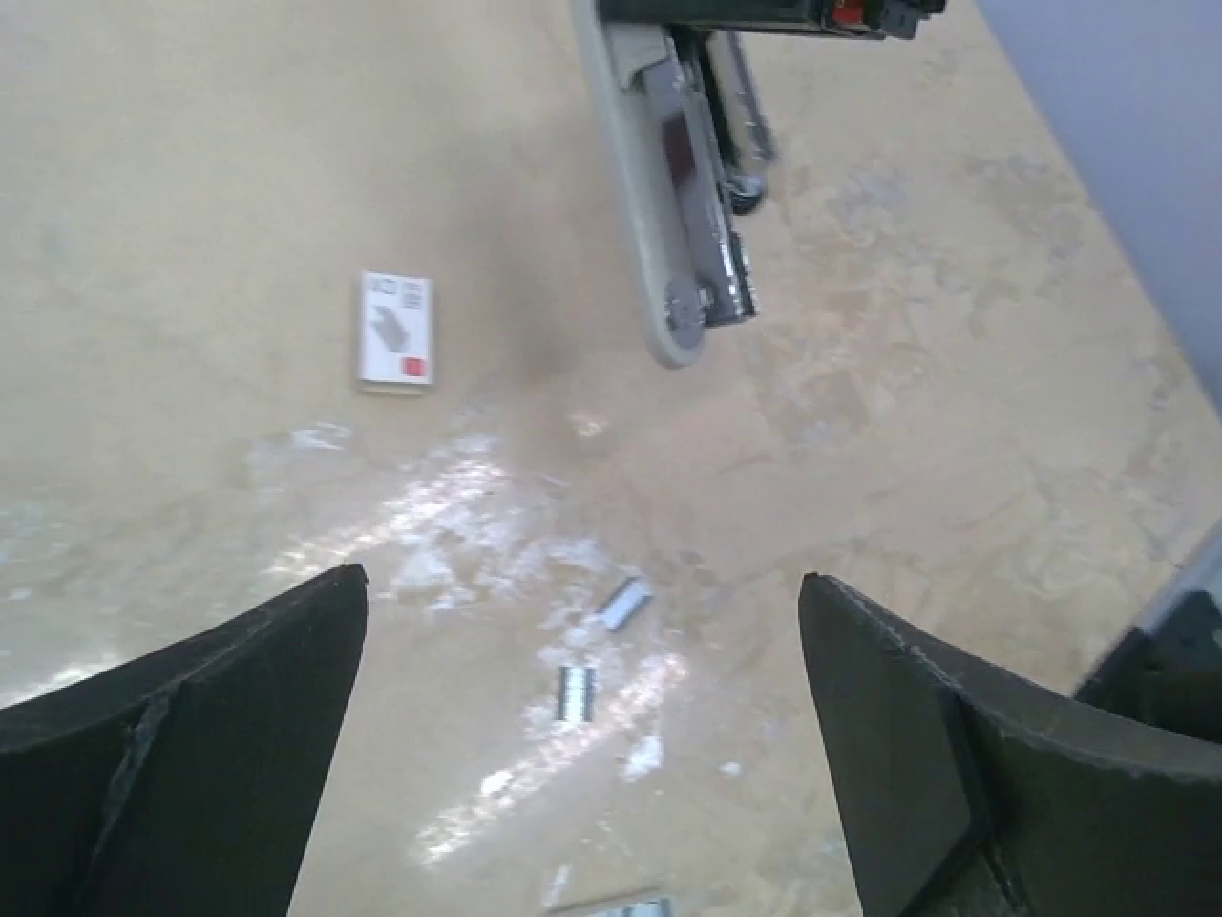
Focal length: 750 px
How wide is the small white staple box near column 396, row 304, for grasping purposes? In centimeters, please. My estimate is 3.1cm.
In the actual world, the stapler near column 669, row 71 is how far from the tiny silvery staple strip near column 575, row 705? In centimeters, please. ~26.8cm
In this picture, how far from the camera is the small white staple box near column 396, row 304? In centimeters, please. Maybe 34.3cm.
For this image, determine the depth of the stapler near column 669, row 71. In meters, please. Roughly 0.260m.
